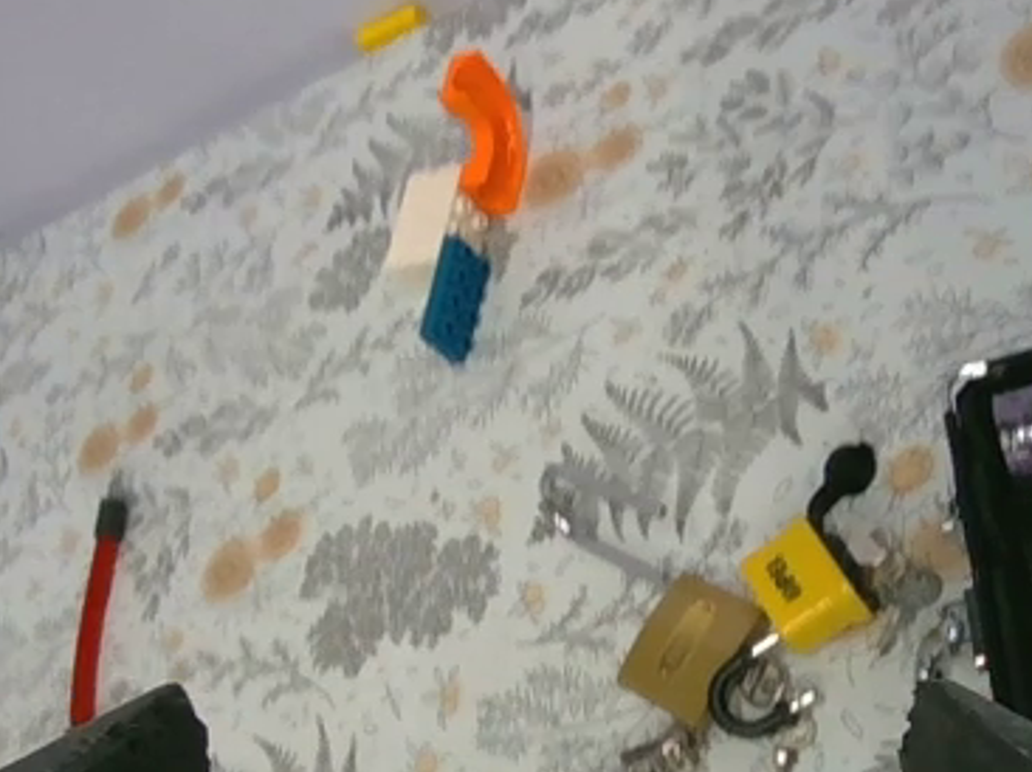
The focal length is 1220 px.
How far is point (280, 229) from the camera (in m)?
0.799
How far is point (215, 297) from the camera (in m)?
0.809
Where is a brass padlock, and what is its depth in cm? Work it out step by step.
Position in the image: (703, 624)
Edges: (658, 706), (722, 590)
Apparent size = √((722 - 658)² + (706 - 590)²) = 132 px
Physical size ≈ 5.5 cm
Distance from the camera = focal length · physical size / apparent size = 1220 · 5.5 / 132 = 50.8 cm
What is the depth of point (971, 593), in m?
0.441
